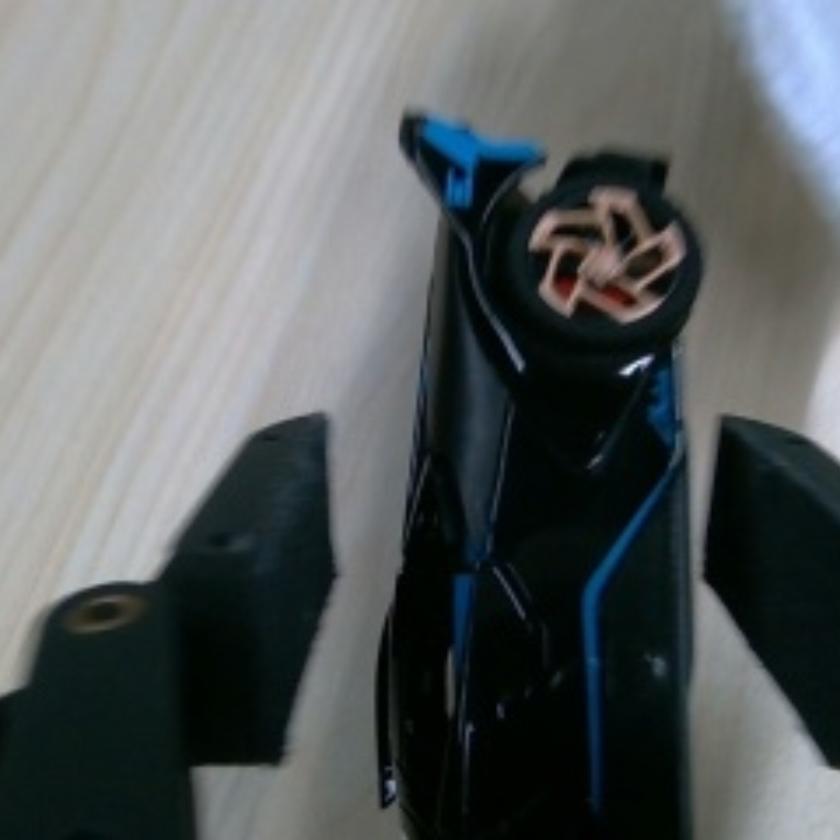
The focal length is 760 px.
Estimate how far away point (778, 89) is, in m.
0.09
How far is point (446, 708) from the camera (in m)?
0.08
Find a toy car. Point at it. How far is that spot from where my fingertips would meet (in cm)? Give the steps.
Where the fingertips would meet: pixel (519, 470), depth: about 11.4 cm
Toy car: pixel (533, 652), depth: about 7.5 cm
Ahead = object depth - fingertip depth = 7.5 - 11.4 = -3.9 cm
Right of the fingertips: about -0.2 cm
Down from the fingertips: about 1.6 cm
Straight-line distance = sqrt(ahead^2 + right^2 + down^2) = sqrt((-3.9)^2 + (-0.2)^2 + 1.6^2) = 4.2 cm
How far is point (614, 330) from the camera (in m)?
0.07
